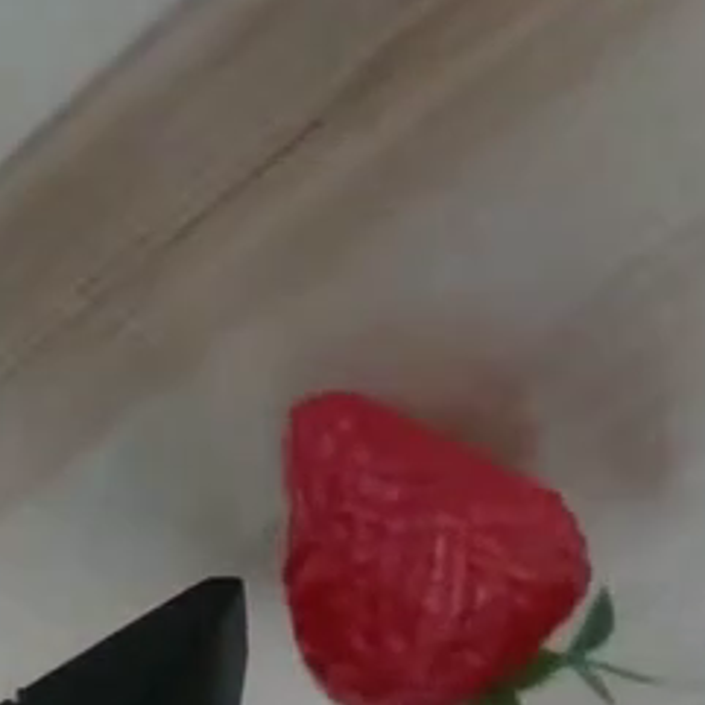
In reality, the bigger red fruit at pixel 440,571 is 27 millimetres wide.
